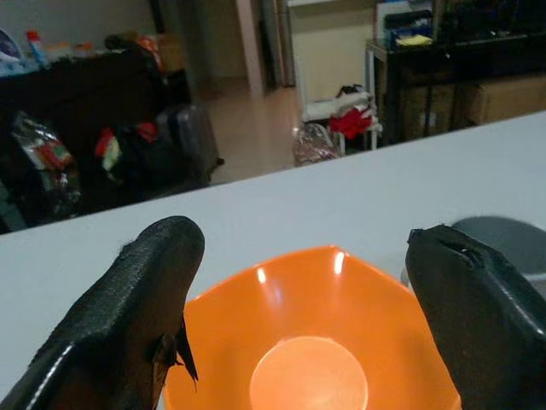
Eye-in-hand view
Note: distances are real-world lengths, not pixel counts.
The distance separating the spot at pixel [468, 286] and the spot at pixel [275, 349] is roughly 23.1 centimetres.
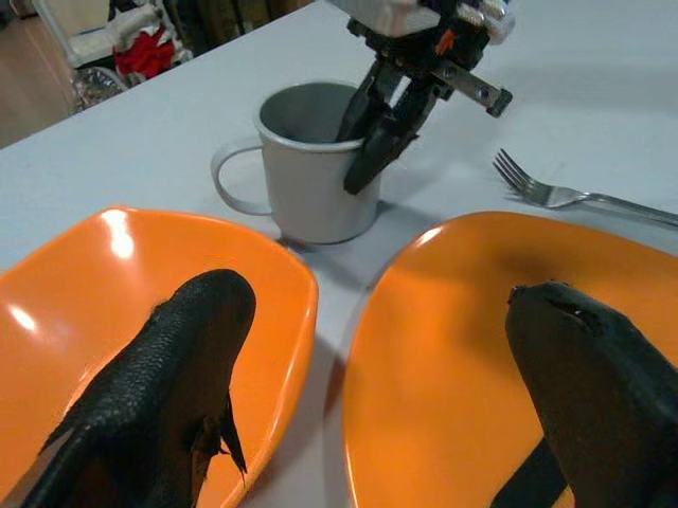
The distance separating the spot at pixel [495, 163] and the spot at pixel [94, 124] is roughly 40.1 centimetres.
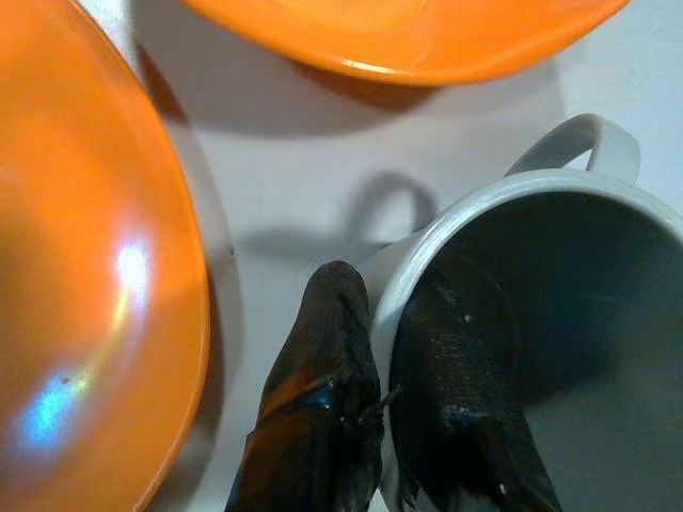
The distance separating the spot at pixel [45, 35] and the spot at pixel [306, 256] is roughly 10.1 centimetres.
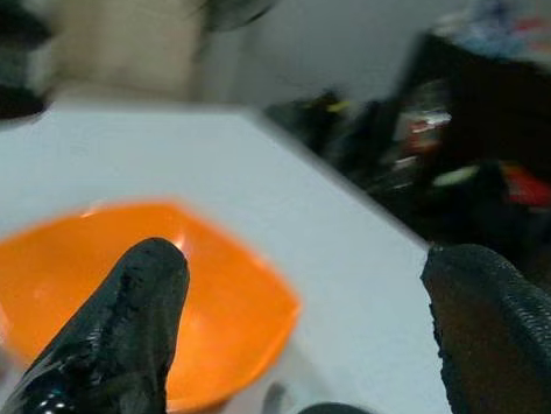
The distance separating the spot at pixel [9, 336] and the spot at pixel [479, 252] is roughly 25.5 centimetres.
